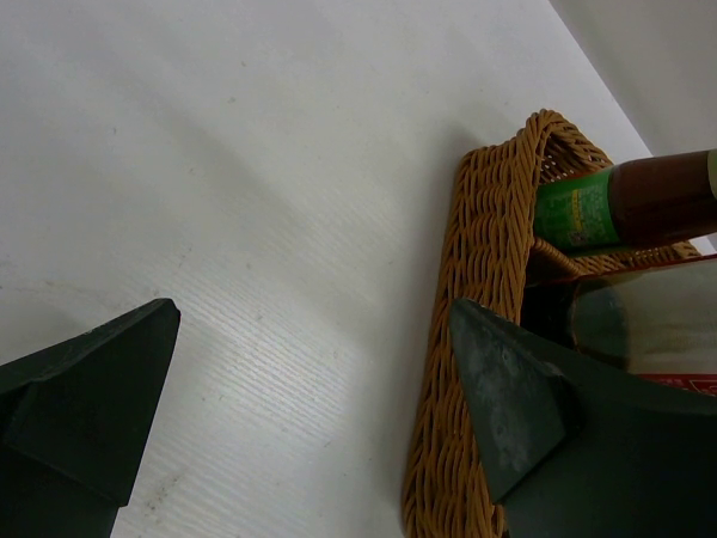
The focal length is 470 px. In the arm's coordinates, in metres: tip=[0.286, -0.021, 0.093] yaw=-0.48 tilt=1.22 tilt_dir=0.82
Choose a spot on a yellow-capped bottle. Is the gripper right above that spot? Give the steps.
Yellow-capped bottle: pixel (616, 203)
Where the gripper would land: (210, 331)
Gap right in the picture: about 0.192 m
Gap up in the picture: about 0.072 m
Picture right, in the arm's axes = (cos(yaw), sin(yaw)) = (cos(-0.48), sin(-0.48)) = (0.887, -0.462)
Picture up, in the arm's axes = (-sin(yaw), cos(yaw)) = (0.462, 0.887)
Move = gap right * picture right + gap up * picture up = 0.192 * (0.887, -0.462) + 0.072 * (0.462, 0.887) = (0.204, -0.025) m
Target = tip + move = (0.286, -0.021) + (0.204, -0.025) = (0.490, -0.046) m
Length of the move = sqrt(0.204^2 + (-0.025)^2) = 0.206 m
Lined up (within 0.02 m)? 0.206 >= 0.02, so no
